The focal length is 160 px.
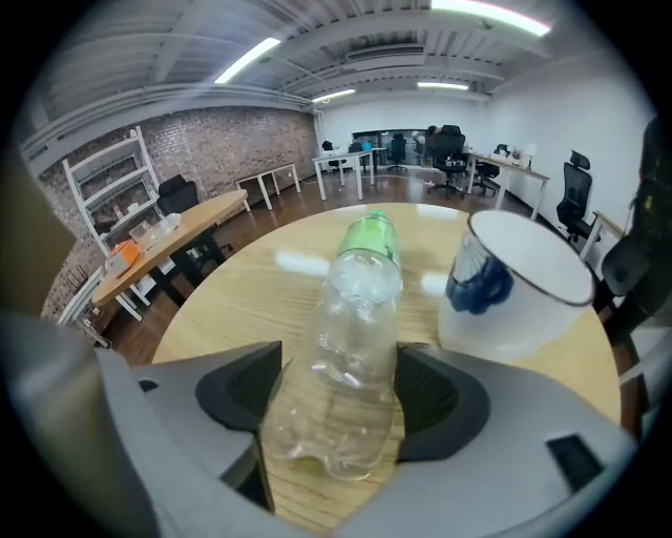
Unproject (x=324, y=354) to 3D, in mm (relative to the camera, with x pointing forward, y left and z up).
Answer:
(110, 10, -69)

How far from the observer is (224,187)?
2584mm

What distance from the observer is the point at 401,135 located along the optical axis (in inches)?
157.29

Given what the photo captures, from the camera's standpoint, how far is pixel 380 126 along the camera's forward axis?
4057 millimetres

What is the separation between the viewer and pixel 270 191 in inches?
147.89

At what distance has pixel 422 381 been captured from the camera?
0.06 m

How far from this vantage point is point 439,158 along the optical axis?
212.9 cm

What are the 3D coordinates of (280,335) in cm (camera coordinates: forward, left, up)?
(13.1, 5.2, -6.6)

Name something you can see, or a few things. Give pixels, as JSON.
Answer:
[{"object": "bottle", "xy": [353, 348]}, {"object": "mug", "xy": [513, 283]}]

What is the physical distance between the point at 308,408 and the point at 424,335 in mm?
103

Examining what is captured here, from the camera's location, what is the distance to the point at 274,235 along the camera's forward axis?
29.2cm

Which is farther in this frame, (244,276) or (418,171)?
(418,171)

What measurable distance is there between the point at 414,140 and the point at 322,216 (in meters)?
5.77

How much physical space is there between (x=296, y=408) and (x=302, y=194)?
12.296ft

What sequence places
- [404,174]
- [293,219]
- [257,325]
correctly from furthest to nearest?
[404,174]
[293,219]
[257,325]

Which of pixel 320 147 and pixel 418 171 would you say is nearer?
pixel 418 171

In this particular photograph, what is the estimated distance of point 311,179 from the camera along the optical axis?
193.28 inches

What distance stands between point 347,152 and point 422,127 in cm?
363.6
